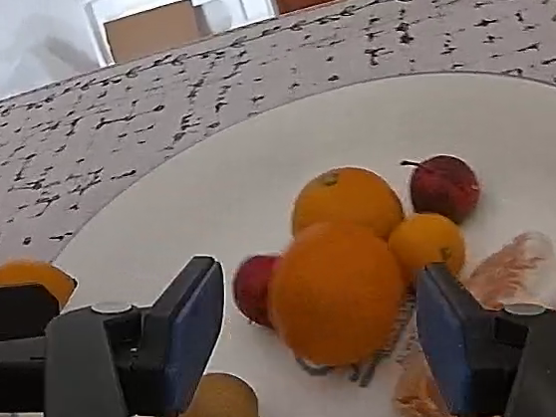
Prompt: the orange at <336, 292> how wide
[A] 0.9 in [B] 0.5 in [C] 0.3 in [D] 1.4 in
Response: [D]

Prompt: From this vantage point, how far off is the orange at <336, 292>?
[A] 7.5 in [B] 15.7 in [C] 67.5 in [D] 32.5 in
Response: [A]

